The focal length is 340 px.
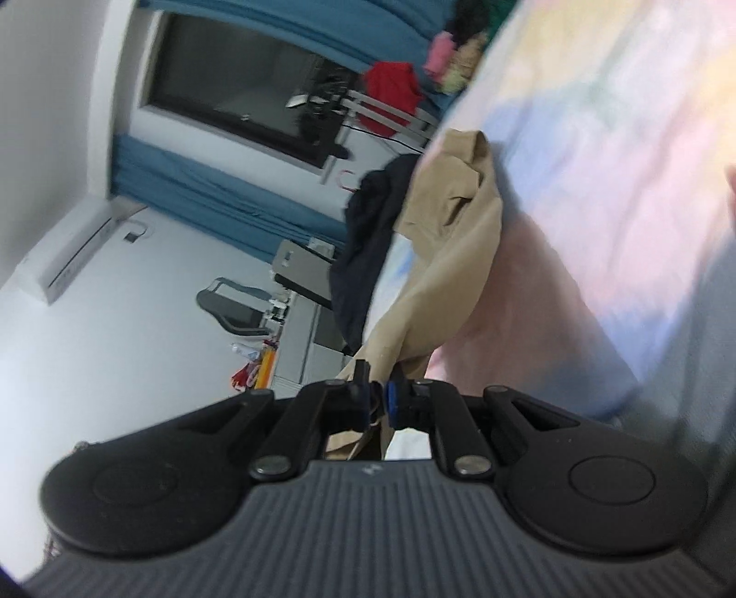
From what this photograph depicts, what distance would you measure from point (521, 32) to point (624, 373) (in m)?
0.683

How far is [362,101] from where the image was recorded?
4.516 feet

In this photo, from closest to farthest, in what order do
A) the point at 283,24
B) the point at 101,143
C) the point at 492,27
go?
the point at 492,27 < the point at 283,24 < the point at 101,143

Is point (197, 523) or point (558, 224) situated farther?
point (558, 224)

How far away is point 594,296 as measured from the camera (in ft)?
0.910

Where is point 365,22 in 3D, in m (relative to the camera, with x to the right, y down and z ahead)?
(-0.043, -1.338, 1.353)

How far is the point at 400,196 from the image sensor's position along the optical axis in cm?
88.1

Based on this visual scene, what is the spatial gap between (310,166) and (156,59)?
1.415 m

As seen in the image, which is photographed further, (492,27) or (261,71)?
(261,71)

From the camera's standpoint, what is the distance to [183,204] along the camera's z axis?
2196 millimetres

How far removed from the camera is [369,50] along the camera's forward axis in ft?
4.750

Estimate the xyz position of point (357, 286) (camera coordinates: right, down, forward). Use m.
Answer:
(-0.043, 0.001, 0.892)

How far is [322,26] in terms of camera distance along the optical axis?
137.3cm

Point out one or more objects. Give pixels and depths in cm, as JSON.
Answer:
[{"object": "bedspread", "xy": [598, 138], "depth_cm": 32.1}, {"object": "dark garment", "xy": [364, 244], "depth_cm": 90.1}]

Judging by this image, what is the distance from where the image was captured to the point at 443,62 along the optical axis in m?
1.326

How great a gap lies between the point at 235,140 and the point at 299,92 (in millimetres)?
536

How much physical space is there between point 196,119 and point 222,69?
408 millimetres

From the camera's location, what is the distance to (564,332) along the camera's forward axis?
29.9 centimetres
